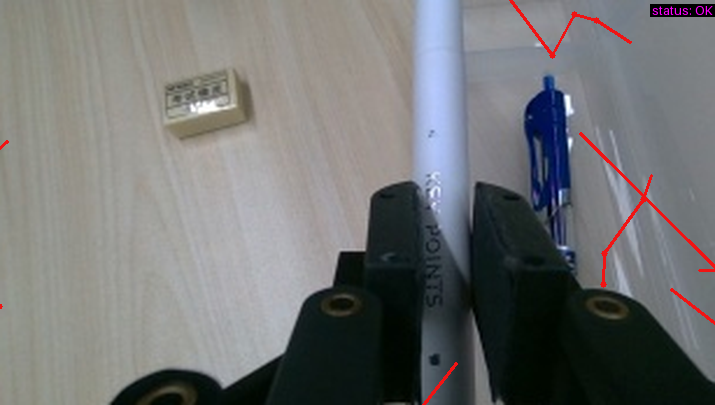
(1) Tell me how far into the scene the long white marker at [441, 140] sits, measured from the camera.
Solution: 9.1 centimetres
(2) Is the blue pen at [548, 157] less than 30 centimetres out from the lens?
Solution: yes
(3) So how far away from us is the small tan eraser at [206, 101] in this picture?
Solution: 21.6 centimetres
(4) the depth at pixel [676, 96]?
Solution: 15.8 centimetres
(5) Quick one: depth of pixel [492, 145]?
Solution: 20.4 centimetres
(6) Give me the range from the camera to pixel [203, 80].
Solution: 22.0 centimetres
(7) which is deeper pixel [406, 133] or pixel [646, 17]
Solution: pixel [406, 133]
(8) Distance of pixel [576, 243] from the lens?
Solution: 18.5 centimetres
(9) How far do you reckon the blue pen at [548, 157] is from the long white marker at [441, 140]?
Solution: 11.2 centimetres
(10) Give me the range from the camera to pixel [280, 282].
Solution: 19.6 centimetres
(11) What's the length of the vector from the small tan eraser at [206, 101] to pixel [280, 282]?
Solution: 8.3 centimetres
